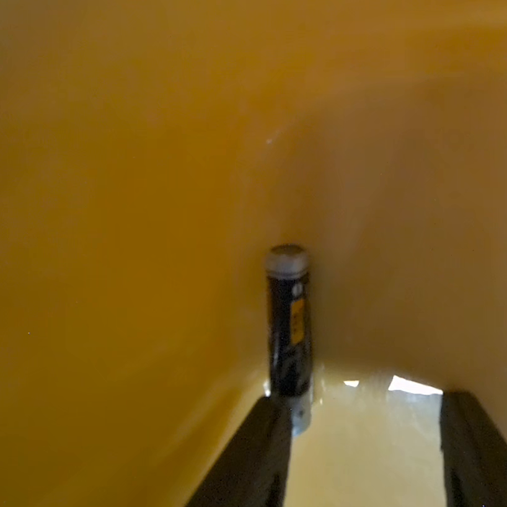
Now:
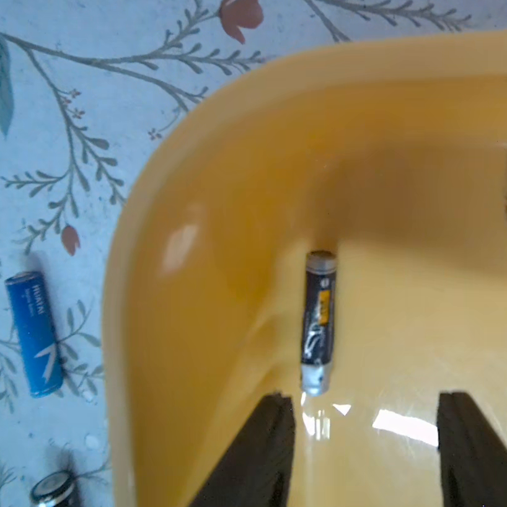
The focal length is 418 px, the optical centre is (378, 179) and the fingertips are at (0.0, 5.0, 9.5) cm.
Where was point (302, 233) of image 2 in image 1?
[257, 224]
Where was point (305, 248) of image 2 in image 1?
[264, 244]
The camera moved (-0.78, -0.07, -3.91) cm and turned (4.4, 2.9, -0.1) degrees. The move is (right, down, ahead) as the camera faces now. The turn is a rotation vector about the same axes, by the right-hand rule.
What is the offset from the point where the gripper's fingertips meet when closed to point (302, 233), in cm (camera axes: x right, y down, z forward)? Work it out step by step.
In image 1: (257, 224)
Lens distortion: small
With the camera's turn undone = (257, 224) rotated by (-4.4, -2.9, 0.1) degrees = (232, 258)
Shift in x = 232 − 302 = -70 px
Pixels from centre = 232 − 378 = -146 px
Depth = (focal length × move right − pixels from centre × move ahead) / shift = (418 × (-0.78) − (-146) × (-3.91)) / (-70) = (-326.04 − 570.86) / (-70) = -896.9 / (-70) = 12.8 cm
Right of the camera = (x − centre x) × depth / focal length = (302 − 378) × 12.8 / 418 = -2.3 cm
Down from the camera = (y − centre y) × depth / focal length = (233 − 179) × 12.8 / 418 = 1.7 cm
From the fingertips = (right, down, depth) − fingertips = (-2.3, 1.7, 12.8) − (0.0, 5.0, 9.5) = (-2.3, -3.3, 3.3) cm
Between the fingers? no
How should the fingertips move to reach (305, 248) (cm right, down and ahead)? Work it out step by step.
In image 1: (264, 244)
Lens distortion: small
With the camera's turn undone = (264, 244) rotated by (-4.4, -2.9, 0.1) degrees = (239, 278)
Shift in x = 239 − 305 = -66 px
Pixels from centre = 239 − 378 = -139 px
Depth = (focal length × move right − pixels from centre × move ahead) / shift = (418 × (-0.78) − (-139) × (-3.91)) / (-66) = (-326.04 − 543.49) / (-66) = -869.53 / (-66) = 13.2 cm
Right of the camera ≈ -2.3 cm
Down from the camera ≈ 2.0 cm
From the fingertips = (right, down, depth) − fingertips = (-2.3, 2.0, 13.2) − (0.0, 5.0, 9.5) = (-2.3, -3.0, 3.7) cm
Between the fingers? no
